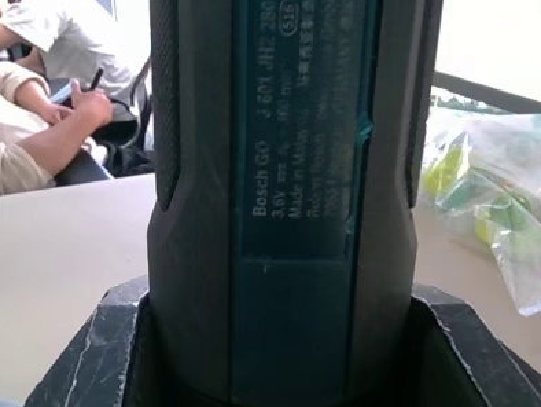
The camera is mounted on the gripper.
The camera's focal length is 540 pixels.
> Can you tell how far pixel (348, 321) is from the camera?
Around 2.6 inches.
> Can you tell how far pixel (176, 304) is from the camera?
Around 2.7 inches.
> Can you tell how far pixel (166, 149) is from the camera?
Around 2.5 inches.
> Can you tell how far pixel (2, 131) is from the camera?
Around 38.2 inches.
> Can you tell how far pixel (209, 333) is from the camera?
Around 2.6 inches.
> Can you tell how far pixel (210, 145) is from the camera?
Around 2.4 inches.
